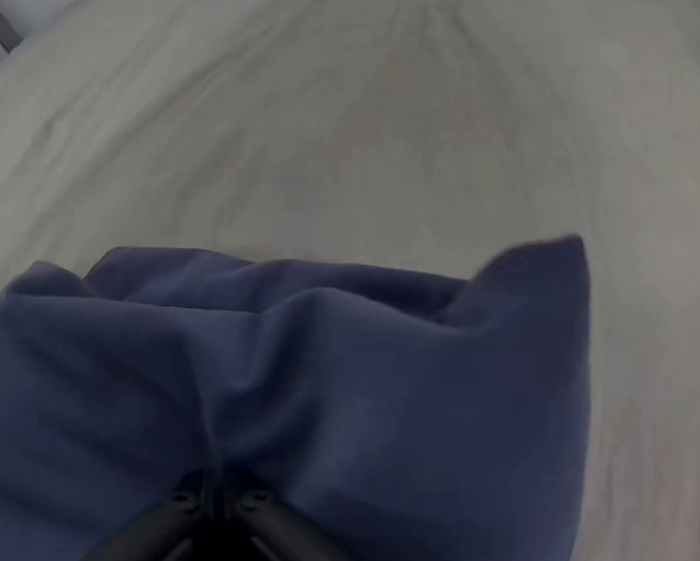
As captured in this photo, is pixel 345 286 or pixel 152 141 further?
pixel 152 141

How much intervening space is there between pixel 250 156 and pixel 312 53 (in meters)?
0.094

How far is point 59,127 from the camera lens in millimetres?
280

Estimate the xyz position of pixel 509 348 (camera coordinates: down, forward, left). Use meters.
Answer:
(0.018, 0.112, -0.046)

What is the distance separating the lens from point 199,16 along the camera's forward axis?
32.7 centimetres

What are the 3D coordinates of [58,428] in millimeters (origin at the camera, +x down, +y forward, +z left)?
(55, 115, 103)

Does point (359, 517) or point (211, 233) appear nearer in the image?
point (359, 517)

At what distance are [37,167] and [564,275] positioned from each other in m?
0.351

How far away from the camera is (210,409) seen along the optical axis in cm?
10.9

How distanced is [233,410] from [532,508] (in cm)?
8.8

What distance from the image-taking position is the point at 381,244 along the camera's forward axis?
0.147m

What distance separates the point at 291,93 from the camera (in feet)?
0.682

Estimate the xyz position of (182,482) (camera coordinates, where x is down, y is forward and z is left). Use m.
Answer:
(0.053, 0.091, 0.041)

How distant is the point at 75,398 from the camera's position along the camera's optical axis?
0.388 ft

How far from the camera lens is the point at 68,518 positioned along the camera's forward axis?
0.330 ft

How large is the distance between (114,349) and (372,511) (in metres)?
0.098

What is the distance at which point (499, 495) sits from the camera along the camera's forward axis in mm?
94

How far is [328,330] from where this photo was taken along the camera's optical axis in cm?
11.6

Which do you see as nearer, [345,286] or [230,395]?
[230,395]

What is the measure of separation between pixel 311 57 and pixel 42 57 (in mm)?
623

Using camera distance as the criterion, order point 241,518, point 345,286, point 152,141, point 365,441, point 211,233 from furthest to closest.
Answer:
point 152,141, point 211,233, point 345,286, point 365,441, point 241,518

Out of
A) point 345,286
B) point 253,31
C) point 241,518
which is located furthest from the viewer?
point 253,31

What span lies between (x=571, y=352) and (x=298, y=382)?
8.1 cm
